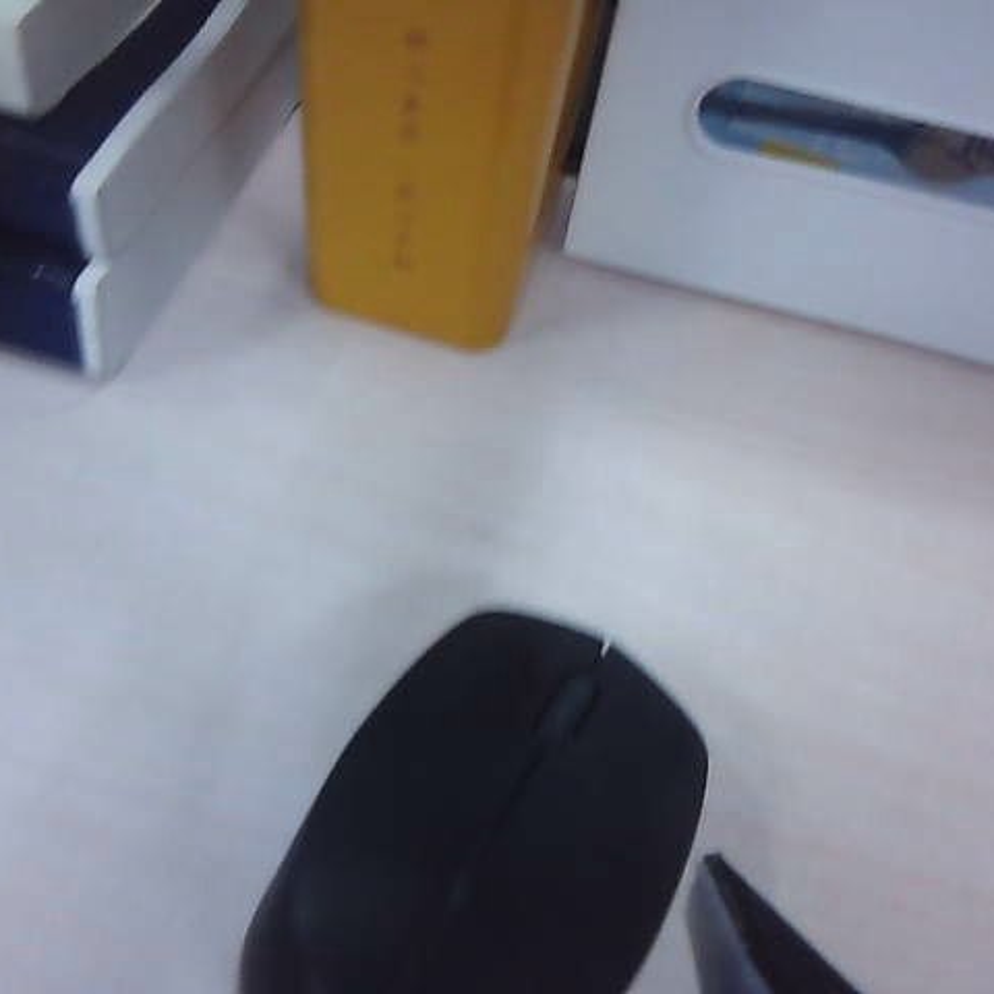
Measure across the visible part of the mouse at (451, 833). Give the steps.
Physical size ≈ 6.1 cm
Edges: (331, 768), (654, 942)
Apparent size = √((654 − 331)² + (942 − 768)²) = 367 px
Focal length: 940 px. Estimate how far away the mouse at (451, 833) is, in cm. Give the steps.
Distance from the camera = focal length × physical size / apparent size = 940 × 6.1 / 367 = 15.6 cm
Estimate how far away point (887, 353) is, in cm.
26.8
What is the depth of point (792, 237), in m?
0.25
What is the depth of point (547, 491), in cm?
23.3
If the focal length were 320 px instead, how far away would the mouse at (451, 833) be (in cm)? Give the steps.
Distance from the camera = focal length × physical size / apparent size = 320 × 6.1 / 367 = 5.3 cm
